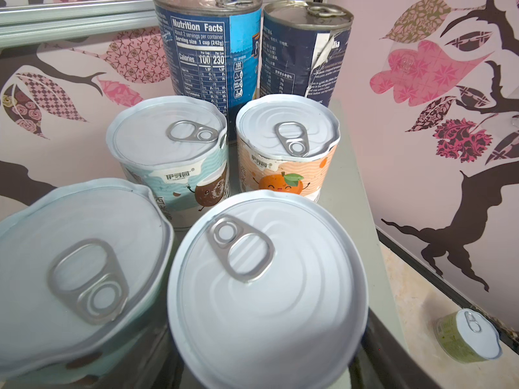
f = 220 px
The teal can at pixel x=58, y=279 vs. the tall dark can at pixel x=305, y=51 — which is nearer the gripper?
the teal can
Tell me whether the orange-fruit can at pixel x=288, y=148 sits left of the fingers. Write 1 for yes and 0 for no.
0
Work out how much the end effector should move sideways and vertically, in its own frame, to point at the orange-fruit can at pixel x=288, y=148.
right 1.8 cm / up 4.5 cm
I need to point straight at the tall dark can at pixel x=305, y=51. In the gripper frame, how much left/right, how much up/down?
right 3.5 cm / up 9.9 cm
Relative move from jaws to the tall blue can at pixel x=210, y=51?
left 3.7 cm / up 9.8 cm / forward 12.6 cm
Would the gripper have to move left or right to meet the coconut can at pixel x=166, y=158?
left
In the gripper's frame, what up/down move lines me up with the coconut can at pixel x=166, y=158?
up 4.4 cm
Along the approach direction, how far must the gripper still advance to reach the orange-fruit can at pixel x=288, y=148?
around 7.4 cm
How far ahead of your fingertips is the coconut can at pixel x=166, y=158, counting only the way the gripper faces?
around 6.0 cm
